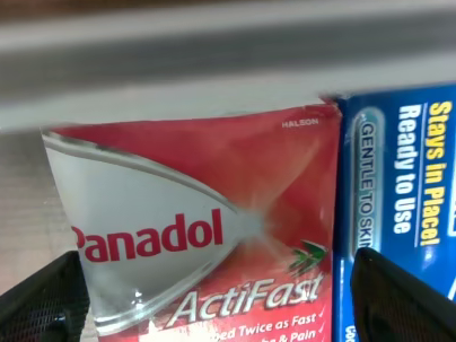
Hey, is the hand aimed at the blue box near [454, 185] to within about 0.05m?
Nope
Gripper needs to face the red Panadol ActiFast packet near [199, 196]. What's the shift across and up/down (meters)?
left: 0.002, up: 0.027
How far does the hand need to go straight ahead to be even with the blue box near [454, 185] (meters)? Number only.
0.014
